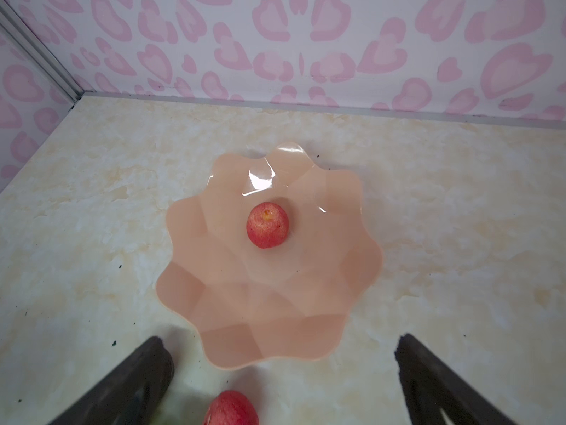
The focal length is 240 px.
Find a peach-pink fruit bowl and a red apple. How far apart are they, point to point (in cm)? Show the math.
Peach-pink fruit bowl: pixel (267, 303), depth ≈ 28.4 cm
Red apple: pixel (267, 220), depth ≈ 28.7 cm
Gap in the image plane ≈ 9.2 cm
Depth gap = 28.7 - 28.4 = 0.3 cm
Distance = √(gap in the image plane² + depth gap²) = √(9.2² + 0.3²) = 9.2 cm
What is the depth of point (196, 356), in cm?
28.3
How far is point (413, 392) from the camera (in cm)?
8.2
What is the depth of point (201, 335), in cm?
24.1
